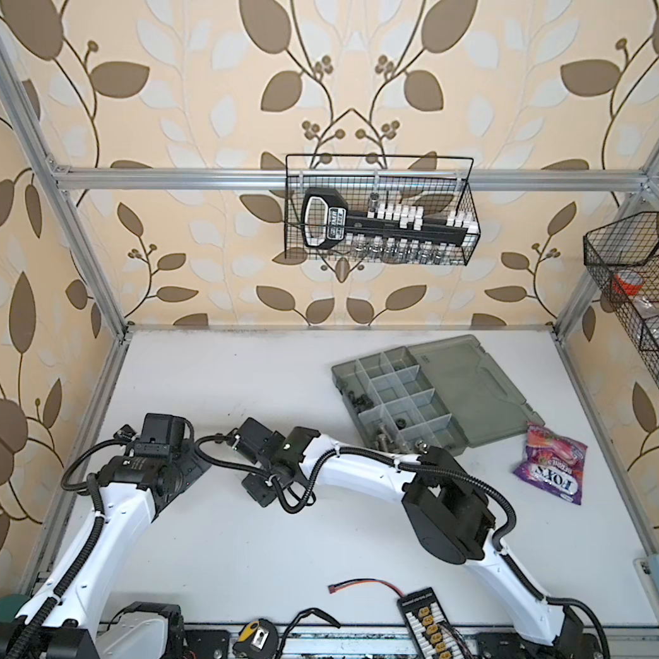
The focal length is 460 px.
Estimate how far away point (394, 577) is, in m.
0.83
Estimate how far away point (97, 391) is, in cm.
116.6
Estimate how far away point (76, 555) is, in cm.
47.5
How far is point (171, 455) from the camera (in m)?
0.67
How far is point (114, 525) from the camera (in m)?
0.51
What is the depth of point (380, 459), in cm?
61.0
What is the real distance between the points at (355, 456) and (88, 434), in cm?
73.8
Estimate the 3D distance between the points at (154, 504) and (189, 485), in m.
0.19
